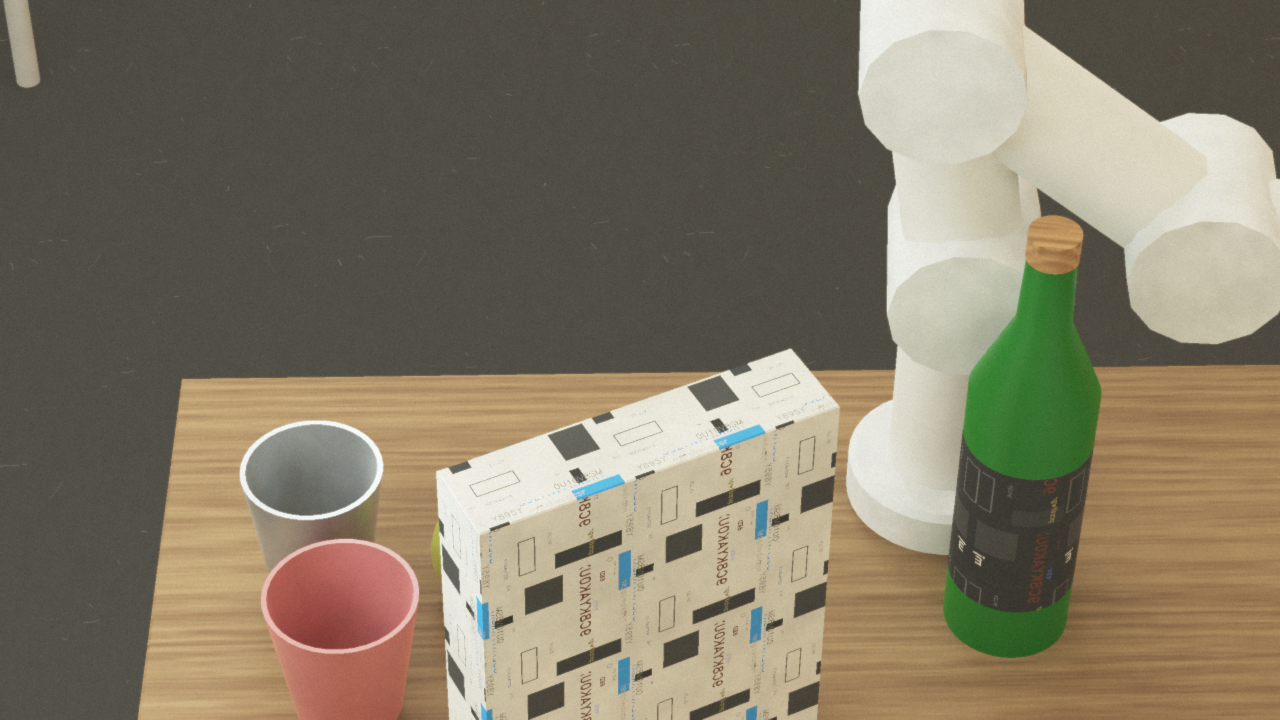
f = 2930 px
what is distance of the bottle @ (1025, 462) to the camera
5.4 ft
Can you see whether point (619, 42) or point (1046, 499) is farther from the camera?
Point (619, 42)
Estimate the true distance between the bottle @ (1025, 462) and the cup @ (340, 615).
1.4 ft
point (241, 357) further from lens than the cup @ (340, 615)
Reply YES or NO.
YES
